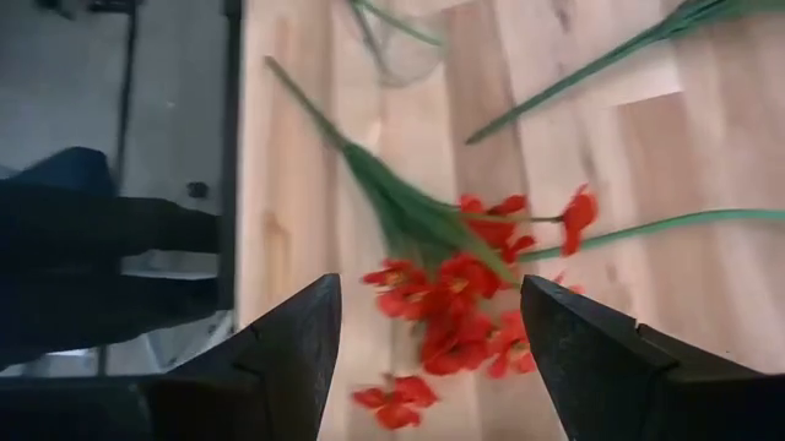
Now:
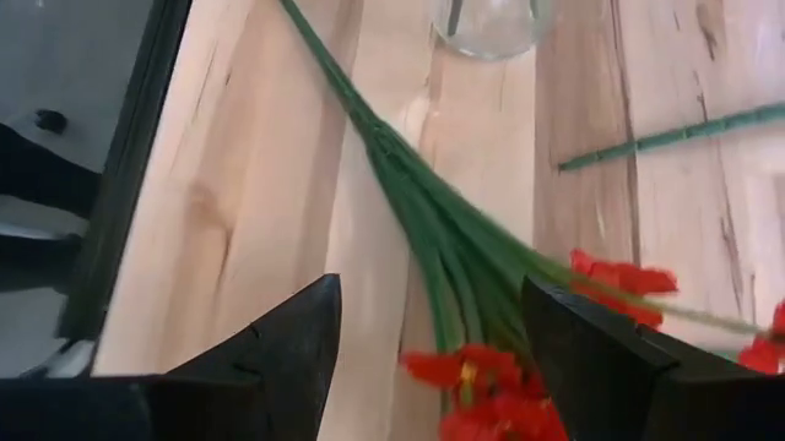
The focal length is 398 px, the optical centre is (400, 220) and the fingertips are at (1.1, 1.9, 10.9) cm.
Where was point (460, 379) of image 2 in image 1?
[389, 279]
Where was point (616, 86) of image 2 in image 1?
[500, 74]
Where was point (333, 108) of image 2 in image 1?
[328, 146]
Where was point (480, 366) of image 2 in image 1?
[401, 270]
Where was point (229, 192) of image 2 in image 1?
[282, 211]
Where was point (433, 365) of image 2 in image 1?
[376, 276]
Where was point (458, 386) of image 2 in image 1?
[389, 282]
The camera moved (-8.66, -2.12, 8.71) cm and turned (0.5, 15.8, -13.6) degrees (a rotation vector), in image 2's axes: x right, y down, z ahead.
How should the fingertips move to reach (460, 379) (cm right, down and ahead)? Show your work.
Match in image 1: (389, 279)
Lens distortion: small
With the camera's turn undone = (389, 279) rotated by (-0.5, -15.8, 13.6) degrees = (261, 268)
Disparity in x = 261 - 460 = -199 px
Pixels from centre = 261 - 400 = -139 px
Depth = (focal length × move right - pixels from centre × move ahead) / disparity = (398 × (-8.66) - (-139) × 8.71) / (-199) = (-3446.68 - (-1210.69)) / (-199) = -2235.99 / (-199) = 11.2 cm
Right of the camera = (x - centre x) × depth / focal length = (460 - 400) × 11.2 / 398 = 1.7 cm
Down from the camera = (y - centre y) × depth / focal length = (379 - 220) × 11.2 / 398 = 4.5 cm
Offset = (right, down, depth) - fingertips = (1.7, 4.5, 11.2) - (1.1, 1.9, 10.9) = (0.6, 2.6, 0.3) cm
Would closing now pinch that exact spot? no
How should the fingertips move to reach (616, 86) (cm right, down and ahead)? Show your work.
Match in image 1: (500, 74)
Lens distortion: small
With the camera's turn undone = (500, 74) rotated by (-0.5, -15.8, 13.6) degrees = (419, 97)
Disparity in x = 419 - 616 = -197 px
Pixels from centre = 419 - 400 = 19 px
Depth = (focal length × move right - pixels from centre × move ahead) / disparity = (398 × (-8.66) - 19 × 8.71) / (-197) = (-3446.68 - 165.49) / (-197) = -3612.17 / (-197) = 18.3 cm
Right of the camera ≈ 10.0 cm
Down from the camera ≈ -6.3 cm
Offset = (right, down, depth) - fingertips = (10.0, -6.3, 18.3) - (1.1, 1.9, 10.9) = (8.9, -8.2, 7.4) cm
Would closing now pinch that exact spot? no
